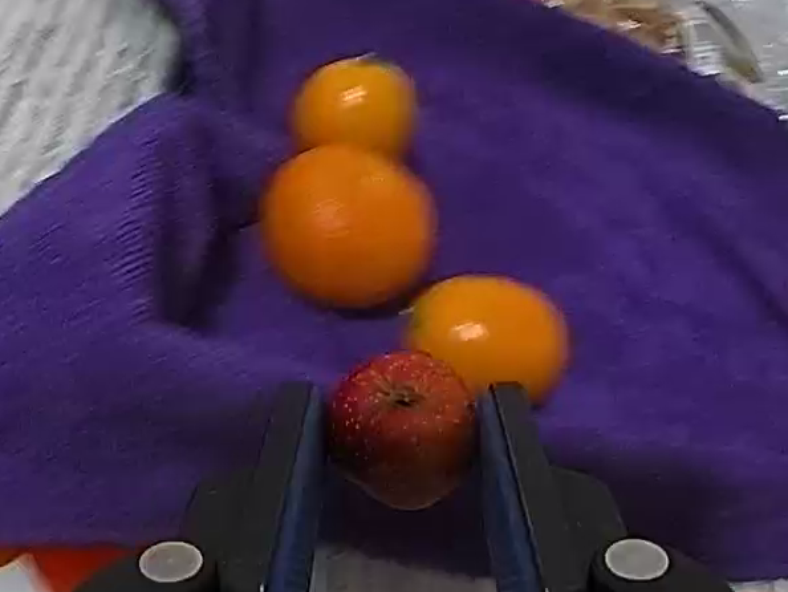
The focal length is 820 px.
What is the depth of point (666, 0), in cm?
37.6
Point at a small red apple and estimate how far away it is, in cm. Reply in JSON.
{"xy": [402, 426], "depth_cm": 11.1}
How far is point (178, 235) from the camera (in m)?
0.159
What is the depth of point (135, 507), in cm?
13.1
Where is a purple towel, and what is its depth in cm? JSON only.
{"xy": [652, 194], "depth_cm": 30.6}
